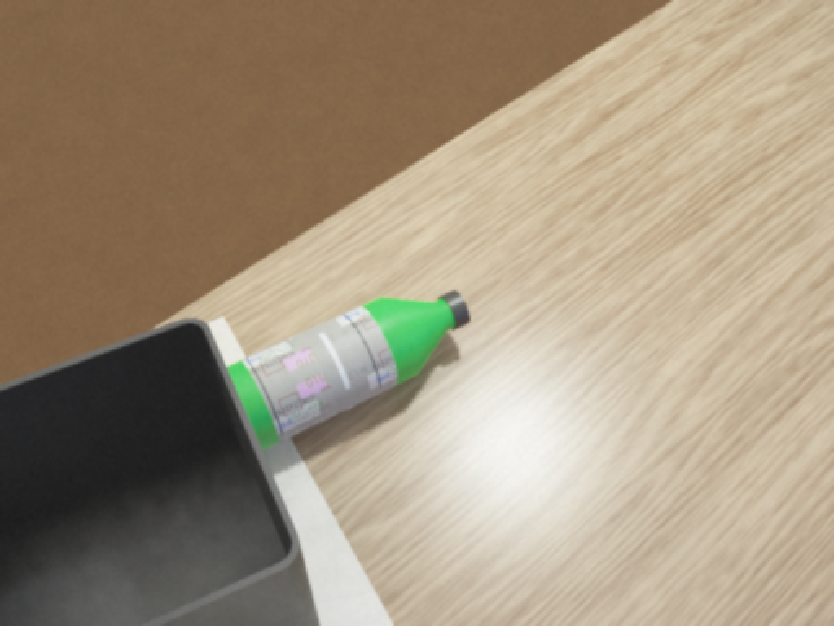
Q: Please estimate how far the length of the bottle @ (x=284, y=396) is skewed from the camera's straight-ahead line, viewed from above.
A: about 58°
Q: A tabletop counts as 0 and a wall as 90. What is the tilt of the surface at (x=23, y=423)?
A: about 90°
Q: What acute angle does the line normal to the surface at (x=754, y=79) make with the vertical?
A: about 0°
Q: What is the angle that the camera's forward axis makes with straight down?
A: about 35°
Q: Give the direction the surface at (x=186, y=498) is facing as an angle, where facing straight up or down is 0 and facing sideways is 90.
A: about 0°
